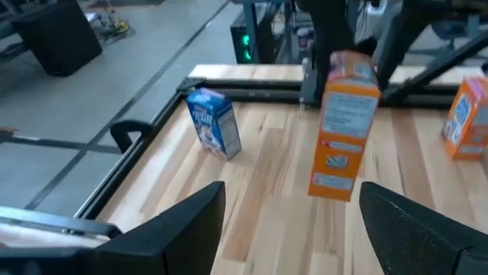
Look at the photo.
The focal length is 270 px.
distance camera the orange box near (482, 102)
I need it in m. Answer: Looks like 0.395 m.
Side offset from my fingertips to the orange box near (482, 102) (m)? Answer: 0.297 m right, approximately.
